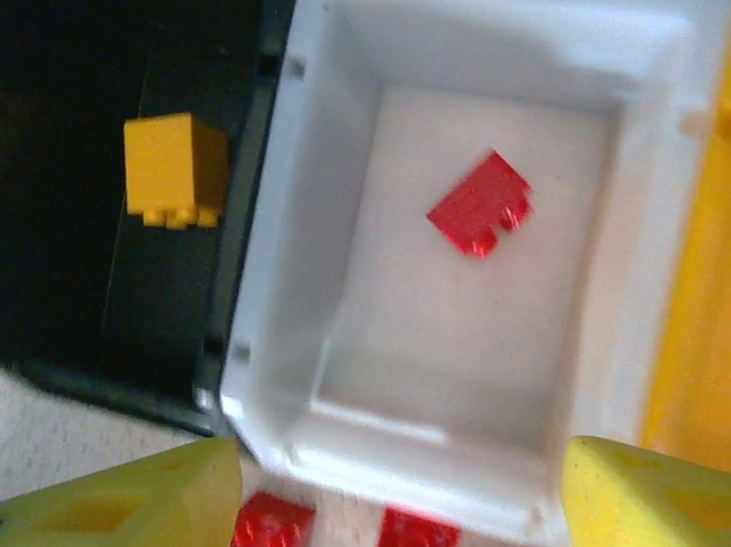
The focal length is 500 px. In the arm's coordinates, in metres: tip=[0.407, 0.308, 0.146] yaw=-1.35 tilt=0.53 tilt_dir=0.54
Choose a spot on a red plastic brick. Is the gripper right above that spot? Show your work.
Red plastic brick: at (480, 203)
Spot straight below the gripper: (452, 367)
Error right in the picture ≈ 0.015 m
Error up in the picture ≈ 0.062 m
Picture right, in the arm's axes = (cos(yaw), sin(yaw)) = (cos(-1.35), sin(-1.35)) = (0.219, -0.976)
Picture up, in the arm's axes = (-sin(yaw), cos(yaw)) = (0.976, 0.219)
Move = error right × picture right + error up × picture up = 0.015 × (0.219, -0.976) + 0.062 × (0.976, 0.219) = (0.064, -0.001) m
Goal = tip + move = (0.407, 0.308) + (0.064, -0.001) = (0.471, 0.307) m
Distance to move = √(0.064² + (-0.001)²) = 0.064 m
Lined up (within 0.02 m)? 0.064 ≥ 0.02, so no
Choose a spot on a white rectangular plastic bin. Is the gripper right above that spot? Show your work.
White rectangular plastic bin: at (307, 182)
Spot straight below the gripper: (452, 367)
Error right in the picture ≈ -0.040 m
Error up in the picture ≈ 0.068 m
Picture right, in the arm's axes = (cos(yaw), sin(yaw)) = (cos(-1.35), sin(-1.35)) = (0.219, -0.976)
Picture up, in the arm's axes = (-sin(yaw), cos(yaw)) = (0.976, 0.219)
Move = error right × picture right + error up × picture up = -0.040 × (0.219, -0.976) + 0.068 × (0.976, 0.219) = (0.058, 0.054) m
Goal = tip + move = (0.407, 0.308) + (0.058, 0.054) = (0.465, 0.362) m
Distance to move = √(0.058² + 0.054²) = 0.079 m
Lined up (within 0.02 m)? 0.079 ≥ 0.02, so no
